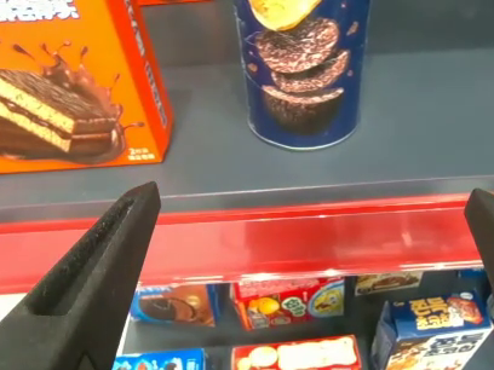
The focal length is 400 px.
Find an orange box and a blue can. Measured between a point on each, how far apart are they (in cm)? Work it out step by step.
Orange box: at (29, 88), depth ≈ 19.1 cm
Blue can: at (303, 44), depth ≈ 18.4 cm
Offset across the image ≈ 13.4 cm
Depth offset = 19.1 - 18.4 = 0.7 cm
Distance = √(offset across the image² + depth offset²) = √(13.4² + 0.7²) = 13.4 cm
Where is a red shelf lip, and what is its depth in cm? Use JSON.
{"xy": [386, 235], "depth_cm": 20.9}
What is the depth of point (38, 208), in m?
0.21
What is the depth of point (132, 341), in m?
0.55
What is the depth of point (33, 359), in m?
0.07
